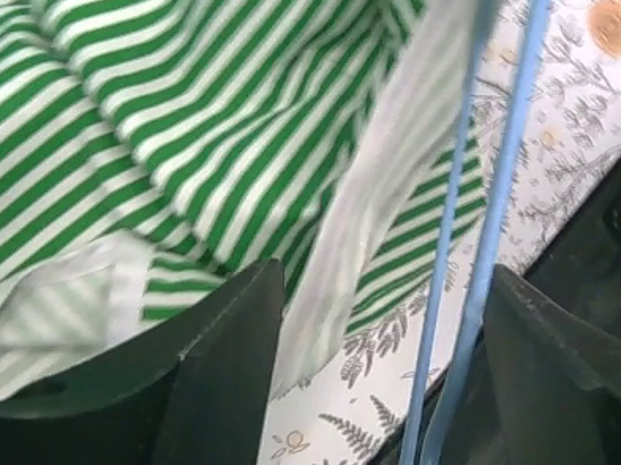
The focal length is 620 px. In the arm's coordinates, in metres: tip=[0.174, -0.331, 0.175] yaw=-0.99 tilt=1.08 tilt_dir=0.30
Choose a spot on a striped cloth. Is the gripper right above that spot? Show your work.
Striped cloth: at (168, 89)
Spot straight below the gripper: (225, 279)
Error right in the picture: about -0.038 m
Error up in the picture: about 0.067 m
Picture right, in the arm's axes = (cos(yaw), sin(yaw)) = (cos(-0.99), sin(-0.99)) = (0.549, -0.836)
Picture up, in the arm's axes = (-sin(yaw), cos(yaw)) = (0.836, 0.549)
Move = error right * picture right + error up * picture up = -0.038 * (0.549, -0.836) + 0.067 * (0.836, 0.549) = (0.035, 0.069) m
Goal = tip + move = (0.174, -0.331) + (0.035, 0.069) = (0.209, -0.262) m
Length of the move = sqrt(0.035^2 + 0.069^2) = 0.077 m
Lined up (within 0.02 m)? 0.077 >= 0.02, so no
